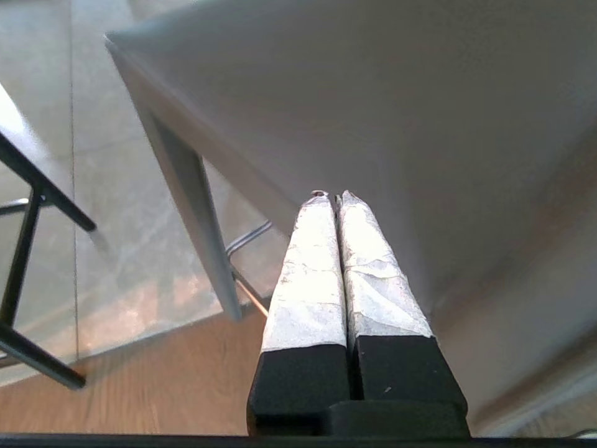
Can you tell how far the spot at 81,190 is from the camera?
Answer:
101.6 centimetres
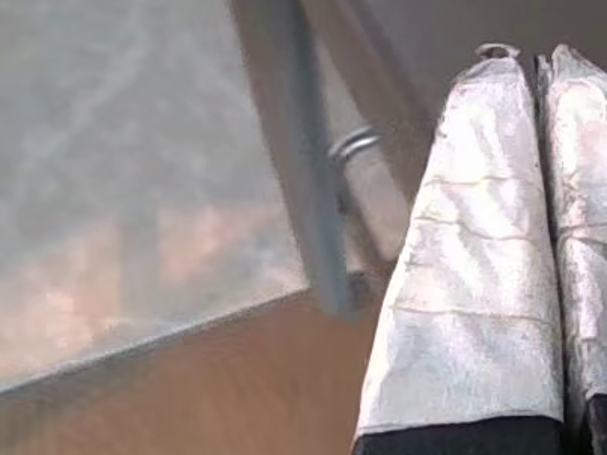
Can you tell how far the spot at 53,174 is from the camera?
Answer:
90.6 centimetres
